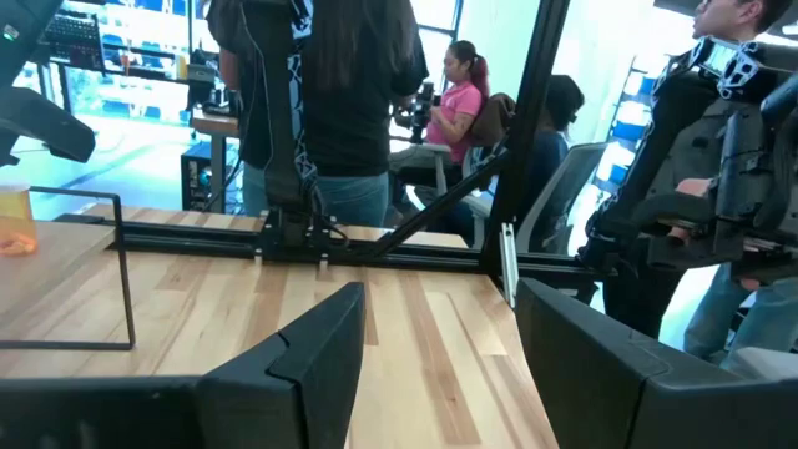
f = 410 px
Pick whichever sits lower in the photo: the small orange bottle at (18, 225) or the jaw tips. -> The jaw tips.
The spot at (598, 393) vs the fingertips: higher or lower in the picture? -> Lower.
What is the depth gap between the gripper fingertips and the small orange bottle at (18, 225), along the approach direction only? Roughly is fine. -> Roughly 20 cm.
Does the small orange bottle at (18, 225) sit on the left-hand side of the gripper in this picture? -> Yes
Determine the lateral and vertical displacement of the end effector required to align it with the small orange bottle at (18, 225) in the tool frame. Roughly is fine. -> Left: 32 cm and down: 5 cm.
